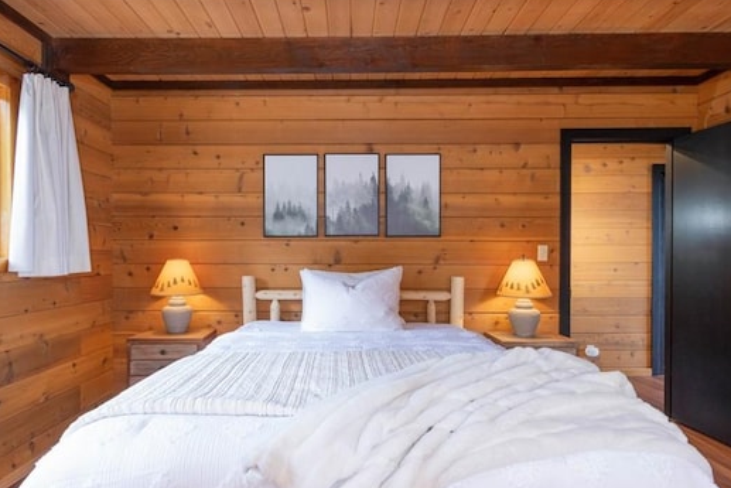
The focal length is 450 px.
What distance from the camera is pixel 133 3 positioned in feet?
7.51

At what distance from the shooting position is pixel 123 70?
2.65 metres

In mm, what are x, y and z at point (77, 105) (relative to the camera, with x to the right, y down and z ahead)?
(-1898, -907, 2890)

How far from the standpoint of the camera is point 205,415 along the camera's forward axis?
1211 mm

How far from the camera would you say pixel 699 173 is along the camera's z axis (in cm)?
307

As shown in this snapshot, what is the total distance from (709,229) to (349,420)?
9.71ft

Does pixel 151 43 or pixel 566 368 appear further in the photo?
pixel 151 43

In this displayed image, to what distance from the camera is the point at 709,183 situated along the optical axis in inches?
118

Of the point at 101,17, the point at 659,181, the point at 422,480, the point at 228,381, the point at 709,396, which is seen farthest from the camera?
the point at 659,181

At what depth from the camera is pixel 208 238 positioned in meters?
3.26

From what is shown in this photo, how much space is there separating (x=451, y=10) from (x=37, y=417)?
10.4 ft

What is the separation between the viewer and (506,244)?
3337mm

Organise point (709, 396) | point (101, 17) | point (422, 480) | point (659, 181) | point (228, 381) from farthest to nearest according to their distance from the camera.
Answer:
point (659, 181) > point (709, 396) > point (101, 17) > point (228, 381) > point (422, 480)

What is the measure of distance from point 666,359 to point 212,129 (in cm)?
373

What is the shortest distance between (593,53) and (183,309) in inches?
119

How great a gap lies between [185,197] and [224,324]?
3.23ft

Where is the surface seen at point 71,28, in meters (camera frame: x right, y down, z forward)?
(-1.69, -1.23, 2.54)

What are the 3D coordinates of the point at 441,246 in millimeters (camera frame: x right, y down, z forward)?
(557, 26, 3308)

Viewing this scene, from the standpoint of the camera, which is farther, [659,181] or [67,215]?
[659,181]

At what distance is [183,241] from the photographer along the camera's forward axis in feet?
10.7

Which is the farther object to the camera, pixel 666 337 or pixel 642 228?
pixel 642 228

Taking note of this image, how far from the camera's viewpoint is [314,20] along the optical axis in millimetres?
2504

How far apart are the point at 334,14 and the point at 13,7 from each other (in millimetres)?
1669
